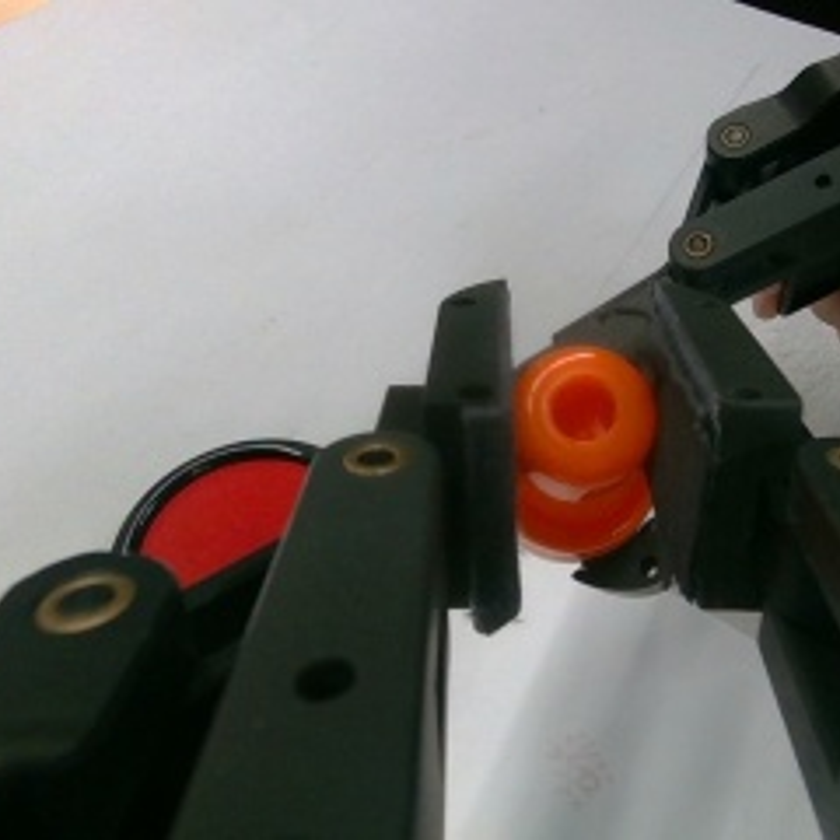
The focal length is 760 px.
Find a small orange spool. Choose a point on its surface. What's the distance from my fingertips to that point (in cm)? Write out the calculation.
Where the fingertips would meet: pixel (558, 387), depth ≈ 10.8 cm
Small orange spool: pixel (582, 397), depth ≈ 10.4 cm
Ahead = object depth - fingertip depth = 10.4 - 10.8 = -0.4 cm
Right of the fingertips ≈ 0.3 cm
Down from the fingertips ≈ 0.1 cm
Straight-line distance = sqrt(ahead^2 + right^2 + down^2) = sqrt((-0.4)^2 + 0.3^2 + 0.1^2) = 0.5 cm
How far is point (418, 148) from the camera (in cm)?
31.1
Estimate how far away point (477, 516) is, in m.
0.09
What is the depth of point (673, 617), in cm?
20.3
